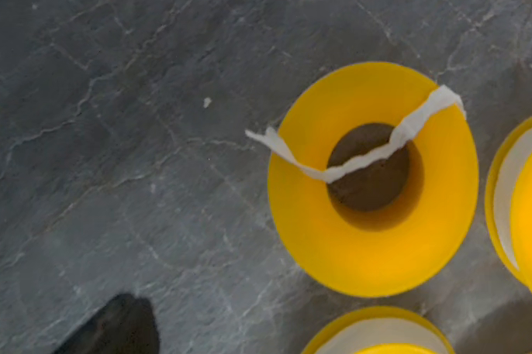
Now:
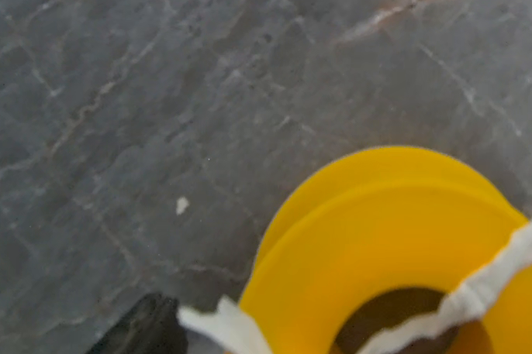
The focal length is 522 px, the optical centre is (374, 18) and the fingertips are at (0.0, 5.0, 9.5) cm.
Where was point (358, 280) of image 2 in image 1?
[344, 119]
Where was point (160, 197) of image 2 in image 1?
[194, 97]
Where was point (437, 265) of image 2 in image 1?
[388, 110]
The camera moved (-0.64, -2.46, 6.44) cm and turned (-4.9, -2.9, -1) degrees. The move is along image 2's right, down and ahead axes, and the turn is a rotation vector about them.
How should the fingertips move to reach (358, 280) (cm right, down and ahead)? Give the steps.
Same point in image 1: (344, 119)
Lens distortion: small
Corrected for the turn = (344, 119) rotated by (4.9, 2.9, 1) degrees = (369, 73)
Parallax in y = 73 - 280 = -207 px
Pixels from centre = 73 - 18 = 55 px
Depth = (focal length * move down - pixels from centre * move ahead) / parallax = (522 * (-2.46) - 55 * 6.44) / (-207) = (-1284.12 - 354.2) / (-207) = -1638.32 / (-207) = 7.9 cm
Right of the camera ~ -0.2 cm
Down from the camera ~ 3.7 cm
From the fingertips = (right, down, depth) - fingertips = (-0.2, 3.7, 7.9) - (0.0, 5.0, 9.5) = (-0.2, -1.3, -1.6) cm
Would closing now pinch that exact spot? no
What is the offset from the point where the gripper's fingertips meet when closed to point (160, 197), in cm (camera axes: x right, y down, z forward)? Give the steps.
Same point in image 1: (194, 97)
Lens distortion: small
Corrected for the turn = (194, 97) rotated by (4.9, 2.9, 1) degrees = (224, 48)
Parallax in y = 48 - 197 = -149 px
Pixels from centre = 48 - 18 = 30 px
Depth = (focal length * move down - pixels from centre * move ahead) / parallax = (522 * (-2.46) - 30 * 6.44) / (-149) = (-1284.12 - 193.2) / (-149) = -1477.32 / (-149) = 9.9 cm
Right of the camera ~ -4.0 cm
Down from the camera ~ 3.2 cm
From the fingertips = (right, down, depth) - fingertips = (-4.0, 3.2, 9.9) - (0.0, 5.0, 9.5) = (-4.0, -1.8, 0.4) cm
Would closing now pinch that exact spot? maybe
